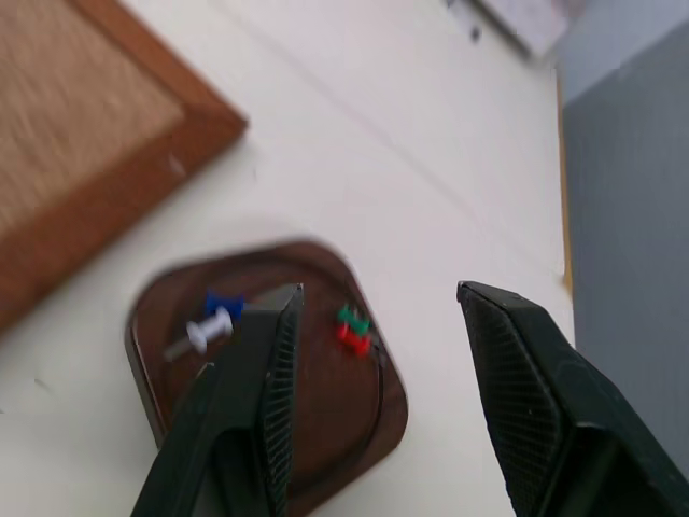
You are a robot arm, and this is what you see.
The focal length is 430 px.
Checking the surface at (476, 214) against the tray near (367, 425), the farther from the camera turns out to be the surface at (476, 214).
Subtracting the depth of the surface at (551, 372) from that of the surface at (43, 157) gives 6.4 cm.
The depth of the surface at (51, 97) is 13.5 cm.
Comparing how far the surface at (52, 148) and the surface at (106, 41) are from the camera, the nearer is the surface at (52, 148).
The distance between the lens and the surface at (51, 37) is 14.4 cm.
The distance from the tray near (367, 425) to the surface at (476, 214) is 17.6 cm.
